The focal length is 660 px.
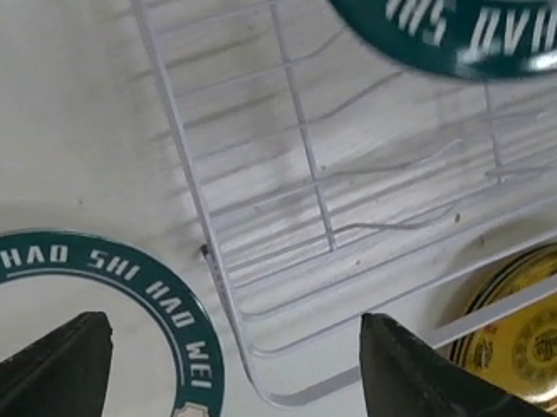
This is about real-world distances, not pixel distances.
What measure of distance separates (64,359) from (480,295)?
13.11 inches

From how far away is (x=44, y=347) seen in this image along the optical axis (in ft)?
0.382

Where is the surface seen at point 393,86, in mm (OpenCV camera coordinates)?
(63, -67, 372)

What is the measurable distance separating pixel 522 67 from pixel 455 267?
242 mm

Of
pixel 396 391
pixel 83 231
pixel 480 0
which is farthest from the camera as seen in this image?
pixel 83 231

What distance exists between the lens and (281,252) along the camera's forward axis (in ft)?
1.206

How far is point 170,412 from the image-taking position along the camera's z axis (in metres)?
0.349

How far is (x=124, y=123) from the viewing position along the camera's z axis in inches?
12.67

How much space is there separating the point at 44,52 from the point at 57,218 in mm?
78

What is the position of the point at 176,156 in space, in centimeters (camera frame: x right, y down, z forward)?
(-5.2, -2.6, 33.5)

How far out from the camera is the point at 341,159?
370mm

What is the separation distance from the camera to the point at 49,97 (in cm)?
30.7

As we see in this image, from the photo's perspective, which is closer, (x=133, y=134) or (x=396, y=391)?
(x=396, y=391)

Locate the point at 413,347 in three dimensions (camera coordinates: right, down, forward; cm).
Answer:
(2.4, 2.5, 11.6)

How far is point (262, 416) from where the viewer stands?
1.271 feet

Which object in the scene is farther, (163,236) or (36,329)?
(163,236)

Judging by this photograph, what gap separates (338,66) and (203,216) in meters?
0.108

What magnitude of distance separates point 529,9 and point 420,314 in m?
0.264

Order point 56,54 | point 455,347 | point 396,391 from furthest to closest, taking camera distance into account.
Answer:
point 455,347 > point 56,54 > point 396,391

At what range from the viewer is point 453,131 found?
0.394 meters

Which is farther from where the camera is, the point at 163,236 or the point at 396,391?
the point at 163,236

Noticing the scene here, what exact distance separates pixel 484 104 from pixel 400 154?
0.203ft

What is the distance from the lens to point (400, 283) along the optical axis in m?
0.403
